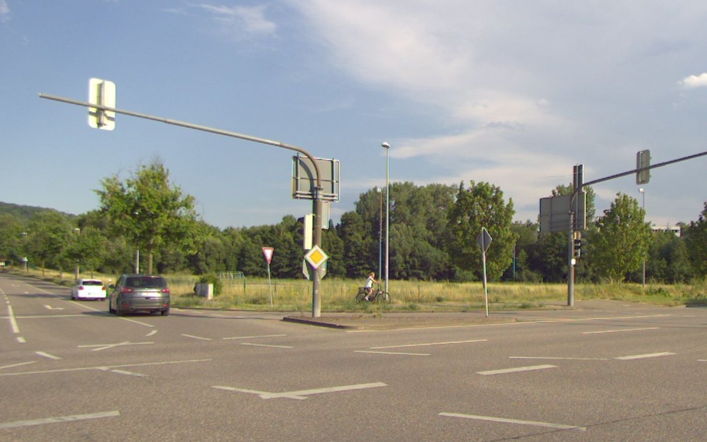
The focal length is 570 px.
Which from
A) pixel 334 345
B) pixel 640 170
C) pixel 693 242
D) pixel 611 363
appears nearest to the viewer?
pixel 611 363

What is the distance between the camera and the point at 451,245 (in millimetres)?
43283

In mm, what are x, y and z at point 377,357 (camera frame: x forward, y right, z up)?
(8947, 383, -2084)

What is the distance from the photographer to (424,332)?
12.9m

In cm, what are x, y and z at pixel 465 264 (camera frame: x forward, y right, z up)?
(4433, 887, -333)

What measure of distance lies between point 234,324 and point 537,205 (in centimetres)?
1817

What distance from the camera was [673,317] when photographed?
643 inches

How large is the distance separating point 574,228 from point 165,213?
89.5 ft

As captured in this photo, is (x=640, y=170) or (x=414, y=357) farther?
(x=640, y=170)

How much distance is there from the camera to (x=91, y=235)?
208 ft

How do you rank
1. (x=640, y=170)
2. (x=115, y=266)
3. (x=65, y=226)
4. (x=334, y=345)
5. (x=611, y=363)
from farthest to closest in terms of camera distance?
1. (x=65, y=226)
2. (x=115, y=266)
3. (x=640, y=170)
4. (x=334, y=345)
5. (x=611, y=363)

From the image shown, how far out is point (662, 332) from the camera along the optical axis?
39.4ft

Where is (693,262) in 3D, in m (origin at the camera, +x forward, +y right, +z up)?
(56.44, 35.55, -4.11)

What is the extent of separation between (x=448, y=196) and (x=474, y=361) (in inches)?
1442

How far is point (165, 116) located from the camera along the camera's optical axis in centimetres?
1744

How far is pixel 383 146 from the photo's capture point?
2950 centimetres

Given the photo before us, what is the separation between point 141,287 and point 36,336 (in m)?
8.57

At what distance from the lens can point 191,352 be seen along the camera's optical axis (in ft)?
33.5

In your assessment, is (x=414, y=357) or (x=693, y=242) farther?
(x=693, y=242)

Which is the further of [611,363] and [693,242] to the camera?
[693,242]

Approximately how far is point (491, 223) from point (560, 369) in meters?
35.6

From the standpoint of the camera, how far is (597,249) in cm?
4800

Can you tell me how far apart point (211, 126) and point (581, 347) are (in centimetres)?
1280
